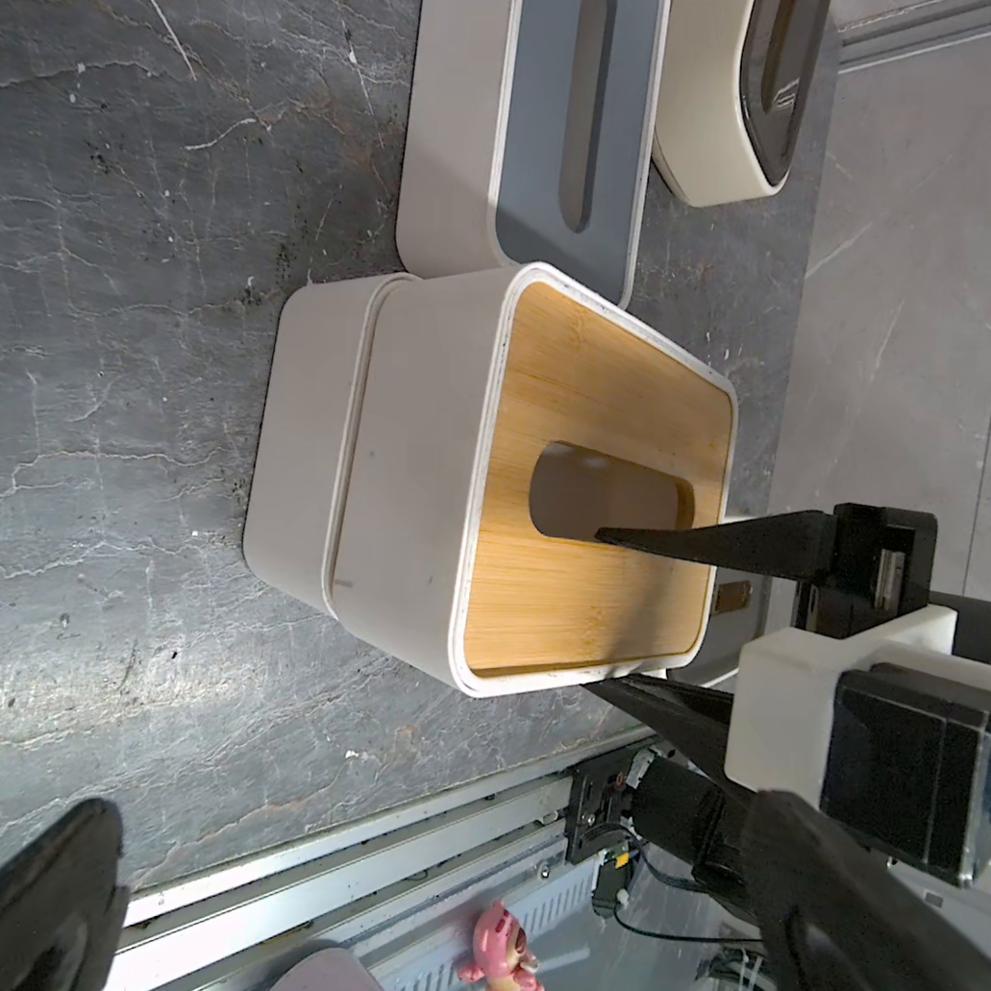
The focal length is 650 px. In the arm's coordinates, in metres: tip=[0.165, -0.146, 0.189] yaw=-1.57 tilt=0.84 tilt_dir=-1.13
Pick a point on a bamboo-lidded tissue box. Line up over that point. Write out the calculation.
Bamboo-lidded tissue box: pixel (485, 419)
Where the gripper would land: (60, 575)
Offset right in the picture ≈ 0.078 m
Offset up in the picture ≈ 0.051 m
Picture right, in the arm's axes = (cos(yaw), sin(yaw)) = (cos(-1.57), sin(-1.57)) = (0.001, -1.000)
Picture up, in the arm's axes = (-sin(yaw), cos(yaw)) = (1.000, 0.001)
Move = offset right × picture right + offset up × picture up = 0.078 × (0.001, -1.000) + 0.051 × (1.000, 0.001) = (0.051, -0.078) m
New position = tip + move = (0.165, -0.146) + (0.051, -0.078) = (0.216, -0.224) m
Length of the move = √(0.051² + (-0.078)²) = 0.093 m
Lined up to begin with (within 0.02 m)? 0.093 ≥ 0.02, so no
